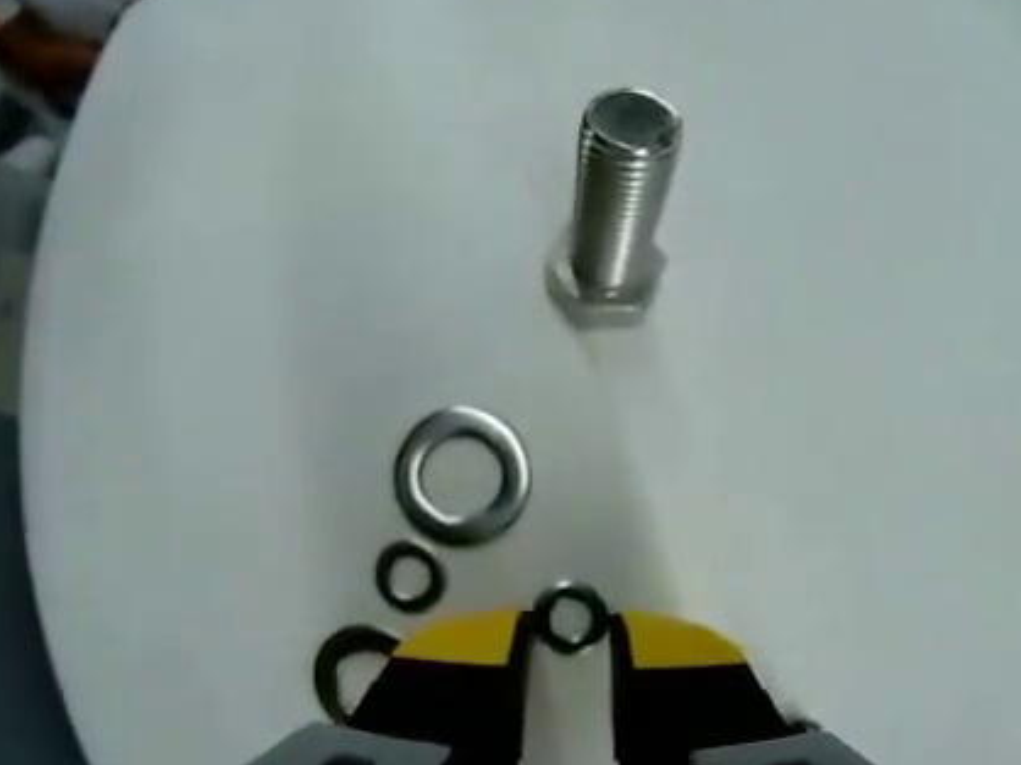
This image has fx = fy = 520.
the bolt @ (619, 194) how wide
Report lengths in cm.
Somewhere near 1.7cm.
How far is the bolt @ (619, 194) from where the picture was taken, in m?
Looks like 0.092m.
